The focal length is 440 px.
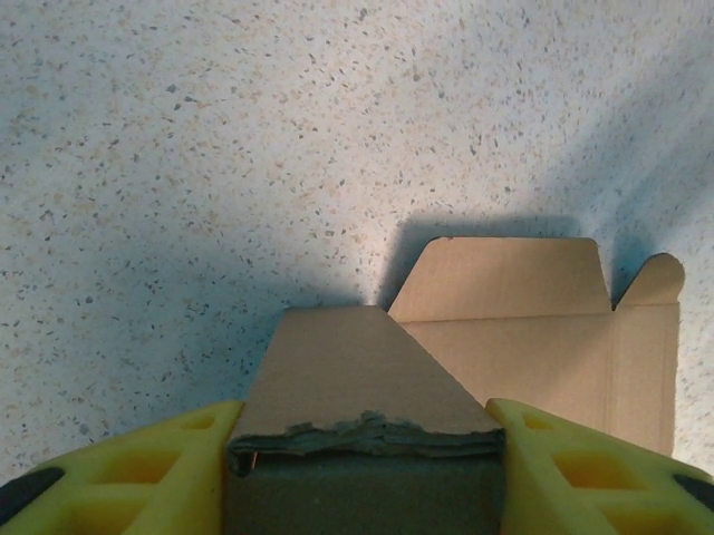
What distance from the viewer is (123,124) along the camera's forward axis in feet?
0.68

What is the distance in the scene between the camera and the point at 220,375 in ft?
0.73

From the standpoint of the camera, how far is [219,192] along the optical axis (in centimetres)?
21.9

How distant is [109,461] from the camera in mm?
67

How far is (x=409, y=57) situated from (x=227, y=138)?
111 millimetres

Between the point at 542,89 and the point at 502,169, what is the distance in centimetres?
5.7

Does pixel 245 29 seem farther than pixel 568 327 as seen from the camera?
No

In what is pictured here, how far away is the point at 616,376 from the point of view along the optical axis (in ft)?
0.91

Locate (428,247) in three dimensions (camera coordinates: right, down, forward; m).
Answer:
(0.040, -0.010, 0.241)

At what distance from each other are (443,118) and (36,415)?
0.845ft

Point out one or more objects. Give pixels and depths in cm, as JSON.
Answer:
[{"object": "paper box", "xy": [346, 379], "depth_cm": 10.3}]

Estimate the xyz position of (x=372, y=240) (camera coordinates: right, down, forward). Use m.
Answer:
(0.008, -0.015, 0.240)

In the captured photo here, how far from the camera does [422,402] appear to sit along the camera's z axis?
87 mm

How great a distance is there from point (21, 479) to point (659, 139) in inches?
14.00

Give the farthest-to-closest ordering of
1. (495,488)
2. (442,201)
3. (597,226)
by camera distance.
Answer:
1. (597,226)
2. (442,201)
3. (495,488)

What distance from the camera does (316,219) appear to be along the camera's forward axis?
0.23m

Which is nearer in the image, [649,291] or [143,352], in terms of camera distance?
[143,352]

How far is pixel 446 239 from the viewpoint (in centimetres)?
24.3
